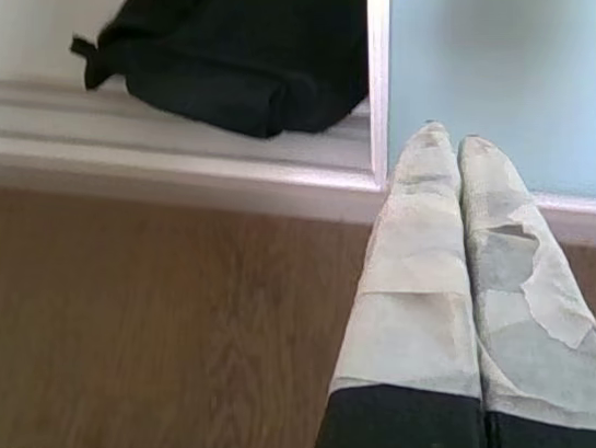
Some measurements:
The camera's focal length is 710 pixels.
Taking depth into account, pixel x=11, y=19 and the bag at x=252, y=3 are 32 centimetres apart.
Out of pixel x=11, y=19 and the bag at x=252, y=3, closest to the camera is the bag at x=252, y=3.
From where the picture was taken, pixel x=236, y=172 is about 74 centimetres away.
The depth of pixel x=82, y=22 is 83 centimetres.
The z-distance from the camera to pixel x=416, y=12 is 46 centimetres.
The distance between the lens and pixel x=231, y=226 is 80 centimetres.
